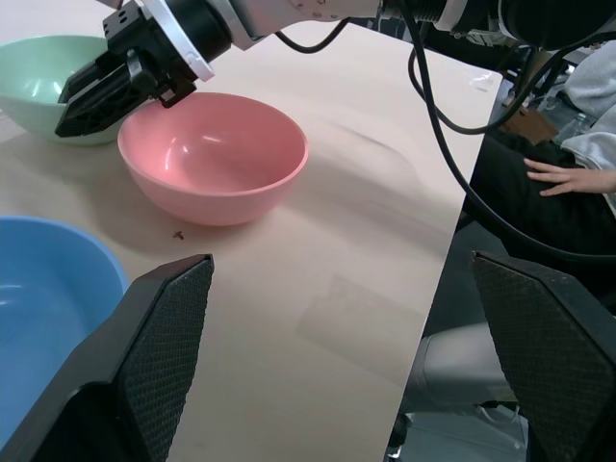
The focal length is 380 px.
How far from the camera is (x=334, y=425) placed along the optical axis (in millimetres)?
203

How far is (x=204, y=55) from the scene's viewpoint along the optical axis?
0.257 m

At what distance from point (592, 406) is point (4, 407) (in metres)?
0.231

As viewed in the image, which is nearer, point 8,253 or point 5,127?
point 8,253

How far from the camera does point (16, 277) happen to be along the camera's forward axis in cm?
20.7

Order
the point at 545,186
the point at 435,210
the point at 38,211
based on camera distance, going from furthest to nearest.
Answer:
the point at 545,186, the point at 435,210, the point at 38,211

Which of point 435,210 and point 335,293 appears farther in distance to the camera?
point 435,210

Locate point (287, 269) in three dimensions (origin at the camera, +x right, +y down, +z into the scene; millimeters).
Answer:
(-15, 26, 269)

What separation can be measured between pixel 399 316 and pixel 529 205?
0.757 m

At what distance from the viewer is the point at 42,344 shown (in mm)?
199

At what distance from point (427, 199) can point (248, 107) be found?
183 millimetres

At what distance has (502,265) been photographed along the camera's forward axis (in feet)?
0.296

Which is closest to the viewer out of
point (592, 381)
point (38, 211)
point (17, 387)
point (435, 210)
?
point (592, 381)

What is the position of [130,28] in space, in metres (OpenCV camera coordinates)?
(-0.112, -0.129, 0.237)

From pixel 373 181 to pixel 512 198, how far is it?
2.131 feet

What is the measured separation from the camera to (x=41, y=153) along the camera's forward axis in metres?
0.300

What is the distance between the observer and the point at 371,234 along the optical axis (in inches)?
12.24

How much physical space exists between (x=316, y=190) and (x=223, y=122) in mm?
99

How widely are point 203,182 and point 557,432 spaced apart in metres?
0.283

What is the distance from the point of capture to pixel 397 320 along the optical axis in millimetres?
257

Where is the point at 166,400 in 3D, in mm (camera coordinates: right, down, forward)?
(-26, 31, 70)

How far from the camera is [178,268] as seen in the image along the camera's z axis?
3.33 inches

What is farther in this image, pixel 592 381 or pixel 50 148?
pixel 50 148
